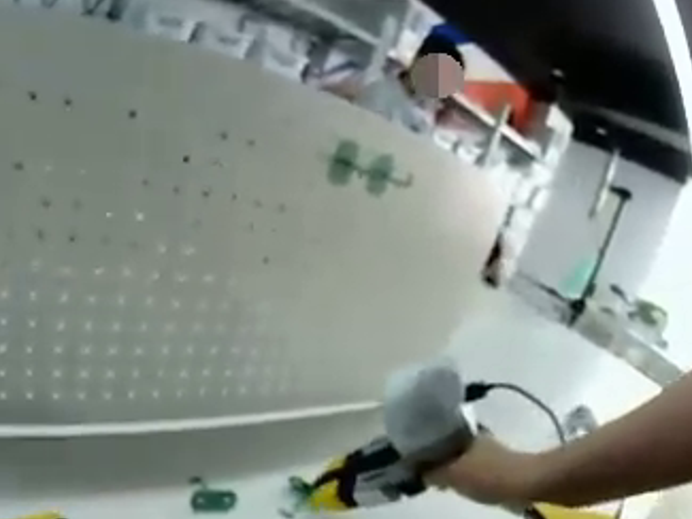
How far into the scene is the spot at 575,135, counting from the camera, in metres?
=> roughly 4.952 m
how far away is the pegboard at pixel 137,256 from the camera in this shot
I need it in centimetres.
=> roughly 34.3 cm
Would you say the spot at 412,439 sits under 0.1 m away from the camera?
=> no
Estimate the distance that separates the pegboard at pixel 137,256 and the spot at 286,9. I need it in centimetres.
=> roughly 261.4 cm
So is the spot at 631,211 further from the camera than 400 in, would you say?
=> no
